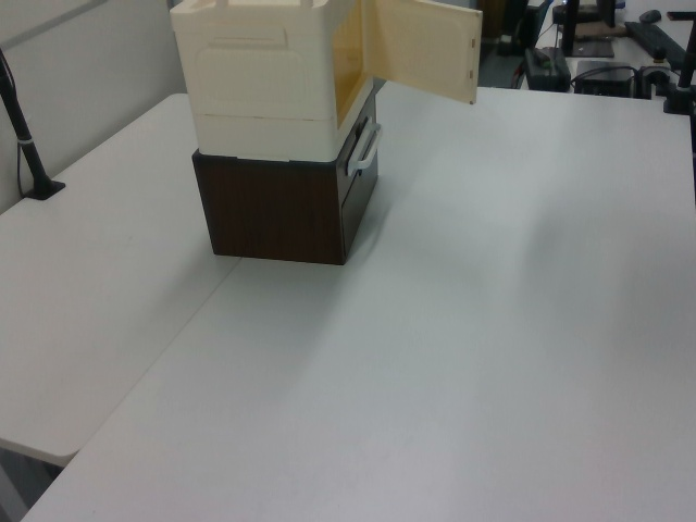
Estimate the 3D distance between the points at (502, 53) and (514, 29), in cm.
5.5
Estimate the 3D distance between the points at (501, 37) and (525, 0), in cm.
6.7
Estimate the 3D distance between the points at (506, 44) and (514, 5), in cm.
6.5
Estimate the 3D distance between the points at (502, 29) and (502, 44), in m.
0.032
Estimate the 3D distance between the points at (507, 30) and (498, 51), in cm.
4.9
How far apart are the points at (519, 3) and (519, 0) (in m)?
0.005
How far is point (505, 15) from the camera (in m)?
1.059
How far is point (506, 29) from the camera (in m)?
1.068
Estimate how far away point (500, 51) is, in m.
1.107
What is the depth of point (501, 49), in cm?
110.3
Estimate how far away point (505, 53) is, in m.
1.107
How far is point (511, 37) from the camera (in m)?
1.095
